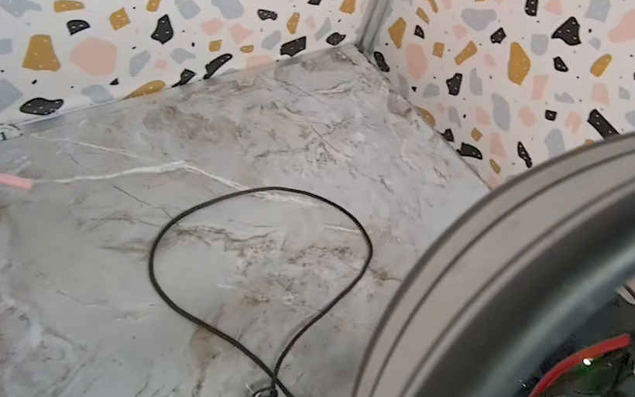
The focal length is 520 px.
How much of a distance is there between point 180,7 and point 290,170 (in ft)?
0.83

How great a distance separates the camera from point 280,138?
0.77 meters

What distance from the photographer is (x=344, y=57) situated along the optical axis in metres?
0.94

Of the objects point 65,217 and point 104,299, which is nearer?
point 104,299

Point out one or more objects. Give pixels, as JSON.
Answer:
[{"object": "black headband", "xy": [437, 305]}]

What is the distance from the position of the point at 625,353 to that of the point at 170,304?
439 mm

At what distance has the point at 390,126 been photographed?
0.86 metres

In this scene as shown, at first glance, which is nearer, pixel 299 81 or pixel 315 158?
pixel 315 158

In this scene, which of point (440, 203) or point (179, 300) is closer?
point (179, 300)

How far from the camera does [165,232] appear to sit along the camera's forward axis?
2.089ft

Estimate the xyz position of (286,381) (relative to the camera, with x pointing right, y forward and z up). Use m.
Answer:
(-0.028, 0.571, -0.179)

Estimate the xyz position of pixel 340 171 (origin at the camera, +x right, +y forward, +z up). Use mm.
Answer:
(38, 769, 38)

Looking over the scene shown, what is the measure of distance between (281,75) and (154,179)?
28.8cm

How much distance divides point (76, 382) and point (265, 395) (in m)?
0.18

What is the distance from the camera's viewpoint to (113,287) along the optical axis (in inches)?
22.99

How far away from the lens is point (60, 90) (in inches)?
27.62

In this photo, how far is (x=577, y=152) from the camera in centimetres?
7.5

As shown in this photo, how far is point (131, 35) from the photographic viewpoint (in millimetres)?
704
